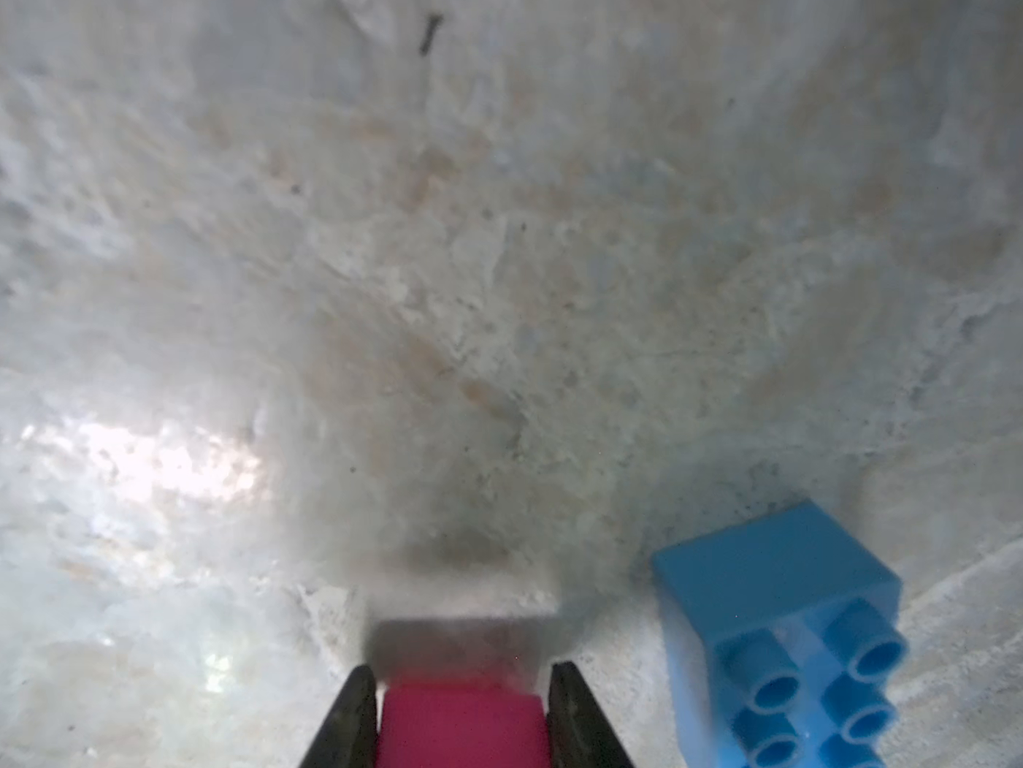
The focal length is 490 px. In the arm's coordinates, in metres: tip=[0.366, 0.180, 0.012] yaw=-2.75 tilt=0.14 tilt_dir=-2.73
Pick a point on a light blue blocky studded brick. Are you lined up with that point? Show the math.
Light blue blocky studded brick: at (780, 660)
Going straight down, the gripper lands at: (460, 689)
Error right in the picture: about 0.047 m
Error up in the picture: about 0.023 m
Picture right, in the arm's axes = (cos(yaw), sin(yaw)) = (cos(-2.75), sin(-2.75)) = (-0.924, -0.382)
Picture up, in the arm's axes = (-sin(yaw), cos(yaw)) = (0.382, -0.924)
Move = error right * picture right + error up * picture up = 0.047 * (-0.924, -0.382) + 0.023 * (0.382, -0.924) = (-0.035, -0.039) m
Target = tip + move = (0.366, 0.180) + (-0.035, -0.039) = (0.331, 0.141) m
Length of the move = sqrt((-0.035)^2 + (-0.039)^2) = 0.052 m
Lined up (within 0.02 m)? 0.052 >= 0.02, so no
